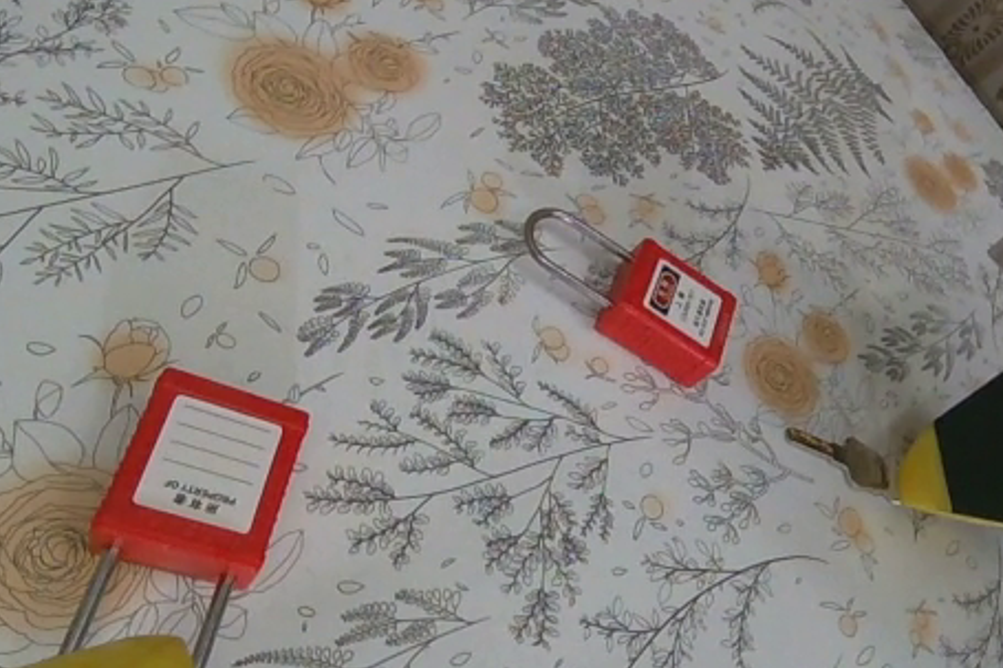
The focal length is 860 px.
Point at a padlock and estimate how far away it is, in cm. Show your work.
Position in the image: (666, 311)
Endpoints: (597, 331), (656, 243)
Apparent size = √((656 - 597)² + (331 - 243)²) = 106 px
Actual size ≈ 4.1 cm
Distance from the camera = focal length × actual size / apparent size = 860 × 4.1 / 106 = 33.3 cm
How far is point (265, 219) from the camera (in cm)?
27.4
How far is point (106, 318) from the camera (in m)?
0.234
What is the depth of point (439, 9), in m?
0.362
